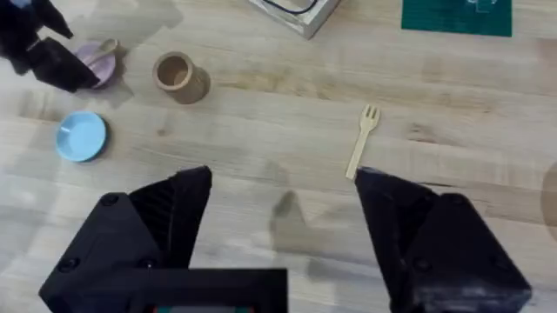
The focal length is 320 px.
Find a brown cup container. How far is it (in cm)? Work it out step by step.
Position in the image: (180, 78)
Edges: (159, 59), (203, 97)
Size in the image = sqrt((203 - 159)^2 + (97 - 59)^2) = 58 px
Actual size: about 8.0 cm
Distance from the camera = focal length * actual size / size in the image = 320 * 8.0 / 58 = 44.1 cm
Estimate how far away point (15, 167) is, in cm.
49.0
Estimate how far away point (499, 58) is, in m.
0.469
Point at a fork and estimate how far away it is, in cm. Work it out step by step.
Position in the image: (370, 113)
Edges: (349, 179), (373, 107)
Size in the image = sqrt((373 - 349)^2 + (179 - 107)^2) = 76 px
Actual size: about 11.2 cm
Distance from the camera = focal length * actual size / size in the image = 320 * 11.2 / 76 = 47.2 cm
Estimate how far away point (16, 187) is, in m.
0.484
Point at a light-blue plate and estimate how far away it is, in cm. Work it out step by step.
Position in the image: (82, 130)
Edges: (81, 111), (81, 161)
Size in the image = 161 - 111 = 50 px
Actual size: about 7.8 cm
Distance from the camera = focal length * actual size / size in the image = 320 * 7.8 / 50 = 49.9 cm
